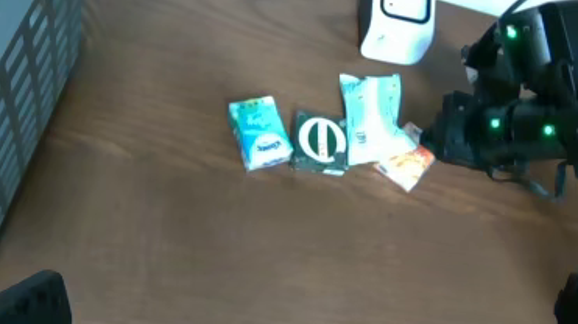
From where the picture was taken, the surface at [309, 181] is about 577 millimetres away.
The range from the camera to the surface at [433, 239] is 589 millimetres.
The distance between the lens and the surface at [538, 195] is 656 millimetres.
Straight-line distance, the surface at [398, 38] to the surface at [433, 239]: 256 millimetres.
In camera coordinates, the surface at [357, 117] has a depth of 592 millimetres.
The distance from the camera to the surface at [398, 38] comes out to 640 millimetres.
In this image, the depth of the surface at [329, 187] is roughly 581 millimetres.
